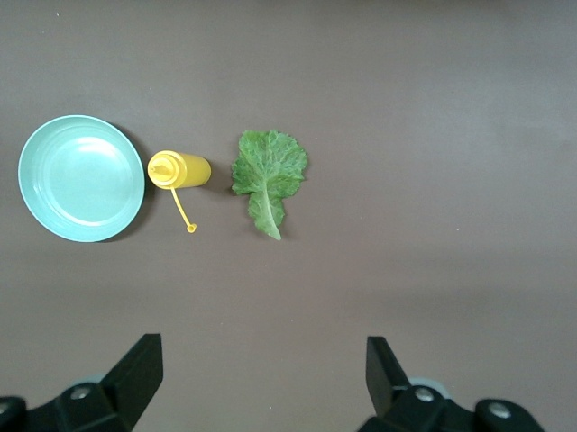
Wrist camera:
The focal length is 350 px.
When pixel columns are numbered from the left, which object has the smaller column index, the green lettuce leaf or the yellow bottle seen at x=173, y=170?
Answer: the yellow bottle
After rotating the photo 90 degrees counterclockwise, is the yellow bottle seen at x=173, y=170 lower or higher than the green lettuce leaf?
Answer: lower
